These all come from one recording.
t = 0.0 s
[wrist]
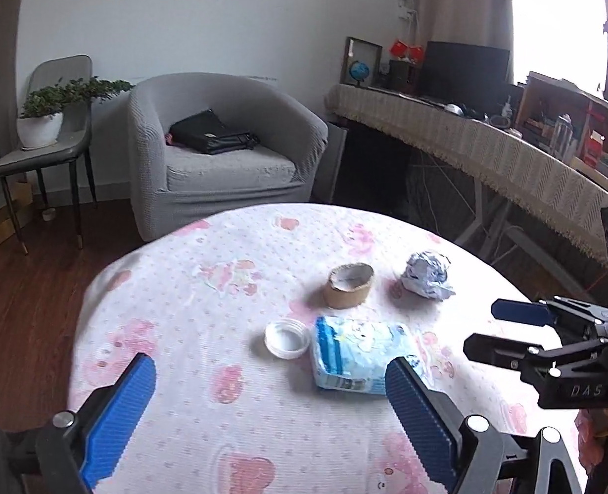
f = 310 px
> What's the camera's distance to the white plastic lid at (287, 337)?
21 cm
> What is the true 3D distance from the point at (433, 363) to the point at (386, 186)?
160 cm
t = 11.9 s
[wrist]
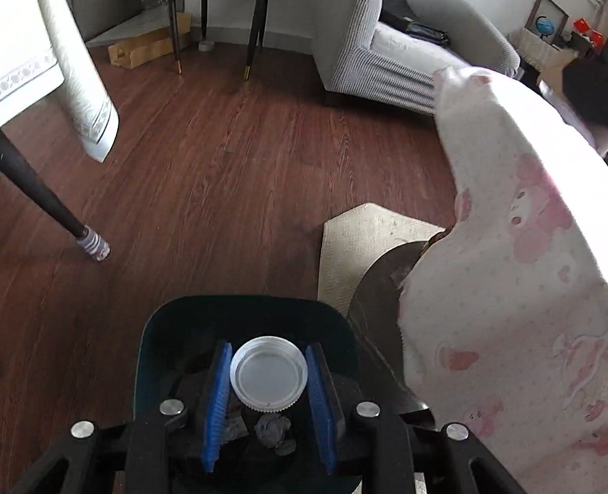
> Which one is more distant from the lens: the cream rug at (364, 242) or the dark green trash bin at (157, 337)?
the cream rug
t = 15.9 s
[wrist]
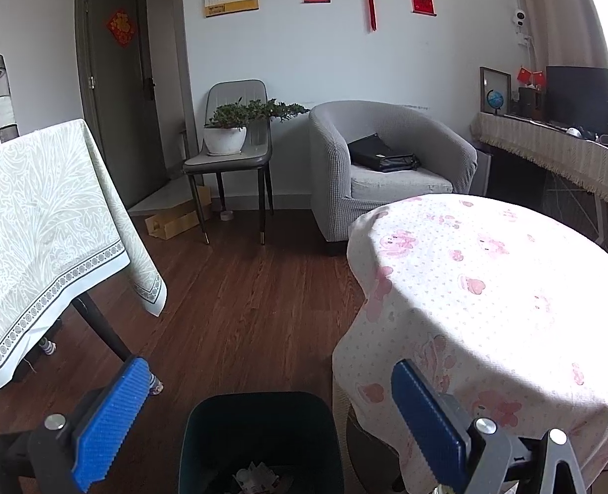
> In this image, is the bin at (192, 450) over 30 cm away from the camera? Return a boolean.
true
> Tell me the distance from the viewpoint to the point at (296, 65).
151 cm
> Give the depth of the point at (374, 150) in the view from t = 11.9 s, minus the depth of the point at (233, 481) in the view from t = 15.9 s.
49 cm
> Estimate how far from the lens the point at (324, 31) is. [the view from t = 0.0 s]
136 cm
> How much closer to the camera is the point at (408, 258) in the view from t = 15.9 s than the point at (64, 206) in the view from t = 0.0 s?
95 cm
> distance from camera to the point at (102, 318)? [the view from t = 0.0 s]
19 cm
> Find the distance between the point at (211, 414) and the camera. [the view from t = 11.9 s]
7 cm
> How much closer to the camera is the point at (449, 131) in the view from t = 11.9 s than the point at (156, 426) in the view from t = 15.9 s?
39 cm
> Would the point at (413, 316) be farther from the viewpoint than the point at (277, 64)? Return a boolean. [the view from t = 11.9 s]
false
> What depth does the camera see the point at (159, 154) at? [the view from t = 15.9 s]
258 cm
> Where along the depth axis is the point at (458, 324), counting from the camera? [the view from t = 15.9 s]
23 cm
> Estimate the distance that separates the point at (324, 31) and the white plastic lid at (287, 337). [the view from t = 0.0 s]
170 cm
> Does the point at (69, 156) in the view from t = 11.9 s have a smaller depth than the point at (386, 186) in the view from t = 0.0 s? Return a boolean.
true
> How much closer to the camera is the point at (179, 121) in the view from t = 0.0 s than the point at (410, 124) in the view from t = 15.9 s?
24 cm
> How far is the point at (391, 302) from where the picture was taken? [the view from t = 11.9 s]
52 cm
